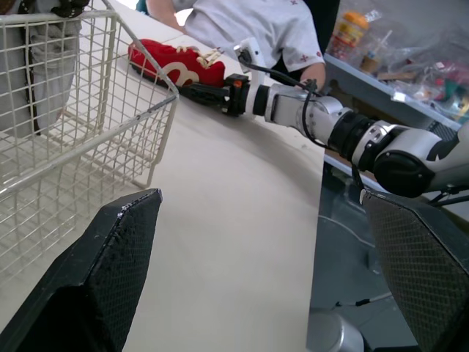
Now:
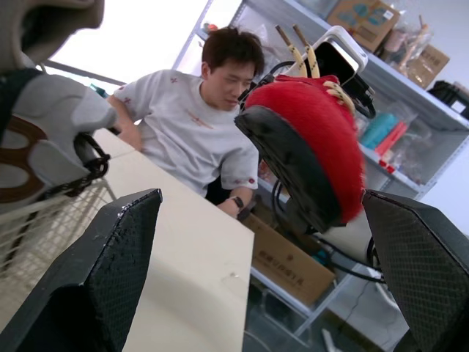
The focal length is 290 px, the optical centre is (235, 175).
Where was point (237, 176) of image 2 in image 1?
[303, 51]
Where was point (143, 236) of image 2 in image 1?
on the gripper
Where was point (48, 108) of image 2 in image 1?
out of view
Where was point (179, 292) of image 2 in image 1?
[243, 161]
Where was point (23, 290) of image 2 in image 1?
[79, 157]
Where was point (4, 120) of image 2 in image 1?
out of view
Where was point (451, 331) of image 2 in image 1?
on the gripper
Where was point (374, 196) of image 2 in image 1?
on the gripper
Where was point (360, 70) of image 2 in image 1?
out of view
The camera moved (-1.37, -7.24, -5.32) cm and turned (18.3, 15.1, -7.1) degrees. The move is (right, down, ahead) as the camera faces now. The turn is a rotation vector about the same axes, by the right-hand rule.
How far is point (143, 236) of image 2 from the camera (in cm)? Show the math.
Match in image 1: it moves with the camera, so can't triangulate
Depth by eye ≈ 8.5 cm
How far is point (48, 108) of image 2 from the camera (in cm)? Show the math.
Match in image 1: out of view, so can't triangulate
Depth by eye ≈ 18.9 cm
